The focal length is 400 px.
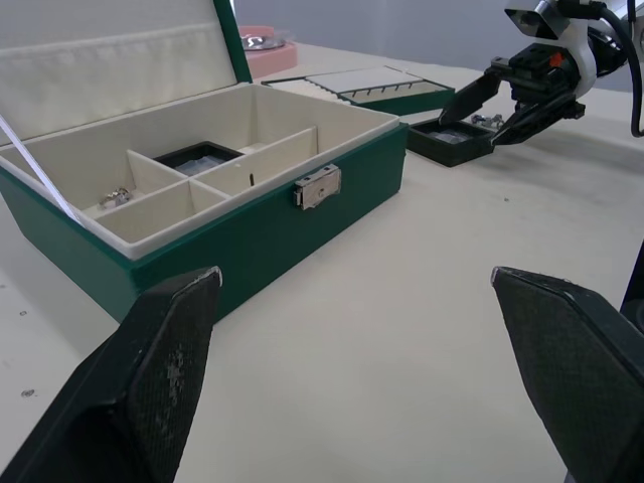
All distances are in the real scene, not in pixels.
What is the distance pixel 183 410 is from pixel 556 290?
0.245 feet

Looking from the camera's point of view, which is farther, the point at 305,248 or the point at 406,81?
the point at 406,81

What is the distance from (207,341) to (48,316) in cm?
17.1

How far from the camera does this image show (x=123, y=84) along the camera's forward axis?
323 millimetres

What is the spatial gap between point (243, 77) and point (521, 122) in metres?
0.273

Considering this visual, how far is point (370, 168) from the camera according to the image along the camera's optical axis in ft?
0.925

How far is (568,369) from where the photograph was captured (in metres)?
0.071

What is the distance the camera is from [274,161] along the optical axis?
327mm

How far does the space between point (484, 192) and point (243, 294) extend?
0.752 feet

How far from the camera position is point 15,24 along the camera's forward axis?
267 mm

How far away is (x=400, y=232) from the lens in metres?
0.283

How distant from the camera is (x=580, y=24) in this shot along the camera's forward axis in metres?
0.340

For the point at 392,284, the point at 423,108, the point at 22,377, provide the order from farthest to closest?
the point at 423,108 → the point at 392,284 → the point at 22,377

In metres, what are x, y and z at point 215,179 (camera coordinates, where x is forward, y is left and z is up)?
(0.285, 0.077, 0.043)

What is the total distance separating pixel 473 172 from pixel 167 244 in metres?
0.296

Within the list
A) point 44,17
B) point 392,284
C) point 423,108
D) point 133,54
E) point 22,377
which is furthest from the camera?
point 423,108

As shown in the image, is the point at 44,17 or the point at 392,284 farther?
the point at 44,17

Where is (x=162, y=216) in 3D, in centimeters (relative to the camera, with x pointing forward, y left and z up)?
(25.6, 10.3, 1.5)

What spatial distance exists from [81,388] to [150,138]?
11.99 inches

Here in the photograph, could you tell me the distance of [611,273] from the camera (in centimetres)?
24.7

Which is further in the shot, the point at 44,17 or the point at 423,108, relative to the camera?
the point at 423,108

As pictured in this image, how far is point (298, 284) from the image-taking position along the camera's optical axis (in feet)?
0.771

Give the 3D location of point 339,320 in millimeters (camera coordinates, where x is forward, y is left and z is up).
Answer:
(211, -9, -43)
